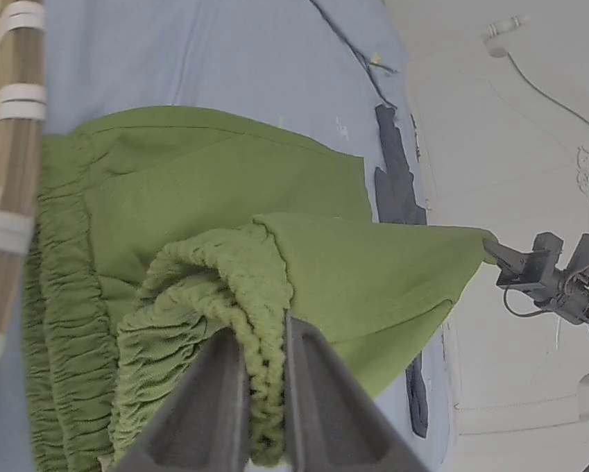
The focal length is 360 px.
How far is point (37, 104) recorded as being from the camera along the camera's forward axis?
7.1 centimetres

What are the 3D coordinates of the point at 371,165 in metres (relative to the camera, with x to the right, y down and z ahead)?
(0.147, -0.129, 0.667)

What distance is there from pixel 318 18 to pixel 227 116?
42.7cm

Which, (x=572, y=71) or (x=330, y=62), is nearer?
(x=330, y=62)

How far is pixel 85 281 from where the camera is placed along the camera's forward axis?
5.68 inches

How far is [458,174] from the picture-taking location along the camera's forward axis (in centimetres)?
116.7

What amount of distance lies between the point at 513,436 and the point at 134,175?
120.0 centimetres

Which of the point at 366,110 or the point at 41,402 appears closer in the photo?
the point at 41,402

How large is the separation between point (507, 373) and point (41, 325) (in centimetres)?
116.4

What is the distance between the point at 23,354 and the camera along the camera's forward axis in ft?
0.418

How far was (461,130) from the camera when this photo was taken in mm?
1191

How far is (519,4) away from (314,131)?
1.401 metres

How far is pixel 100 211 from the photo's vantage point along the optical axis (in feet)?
0.506

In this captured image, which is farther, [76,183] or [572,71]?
[572,71]

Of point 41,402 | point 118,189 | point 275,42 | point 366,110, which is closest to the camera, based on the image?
point 41,402

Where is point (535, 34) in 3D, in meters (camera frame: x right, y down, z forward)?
(0.959, -0.713, 1.101)

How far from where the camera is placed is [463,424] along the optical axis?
0.995 m

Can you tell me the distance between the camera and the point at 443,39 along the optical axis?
4.256 ft

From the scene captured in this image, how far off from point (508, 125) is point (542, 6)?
58.7cm

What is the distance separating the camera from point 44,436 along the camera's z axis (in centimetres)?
12.9

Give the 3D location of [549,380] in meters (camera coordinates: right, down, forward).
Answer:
(0.711, 0.441, 0.911)

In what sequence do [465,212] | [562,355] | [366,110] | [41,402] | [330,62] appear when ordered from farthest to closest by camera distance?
[465,212] > [562,355] > [366,110] > [330,62] > [41,402]

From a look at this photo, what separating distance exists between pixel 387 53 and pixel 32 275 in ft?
2.940
